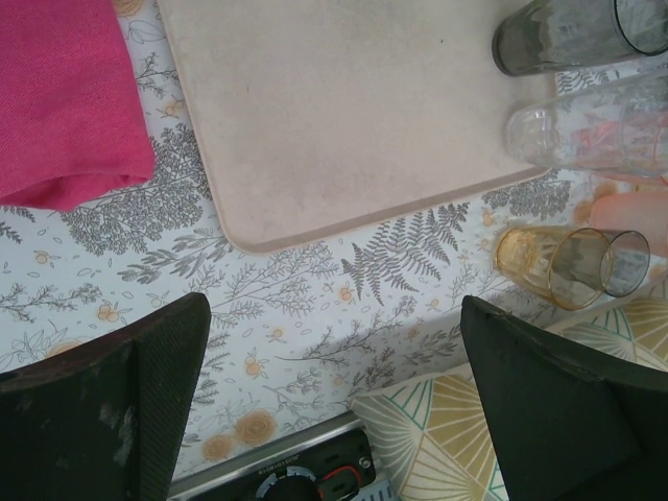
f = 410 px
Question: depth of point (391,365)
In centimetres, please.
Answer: 45.4 centimetres

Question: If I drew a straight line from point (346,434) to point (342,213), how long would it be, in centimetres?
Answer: 24.1 centimetres

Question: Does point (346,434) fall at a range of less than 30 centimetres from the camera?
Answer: No

